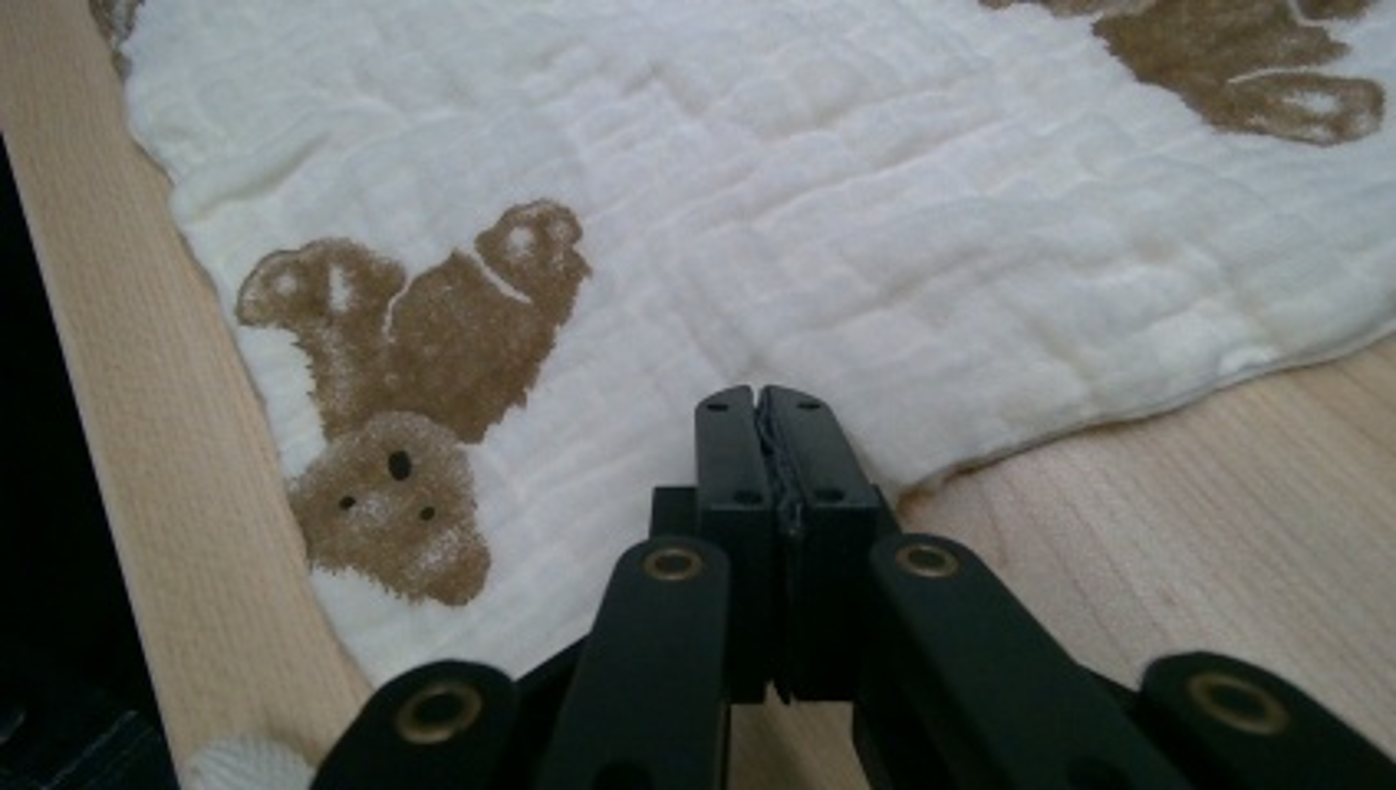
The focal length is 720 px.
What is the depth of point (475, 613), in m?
0.11
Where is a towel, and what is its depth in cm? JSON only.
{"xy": [995, 222], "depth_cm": 12.7}
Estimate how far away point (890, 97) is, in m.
0.14
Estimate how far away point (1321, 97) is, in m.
0.13
